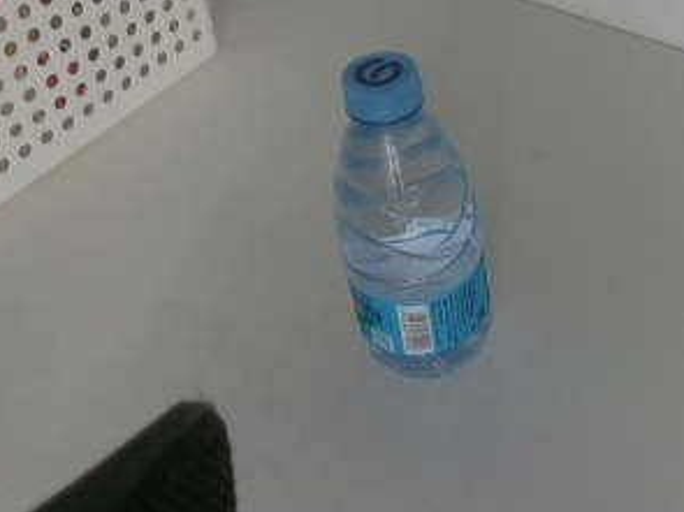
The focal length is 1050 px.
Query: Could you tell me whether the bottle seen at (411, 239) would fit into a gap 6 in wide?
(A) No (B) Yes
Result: (B)
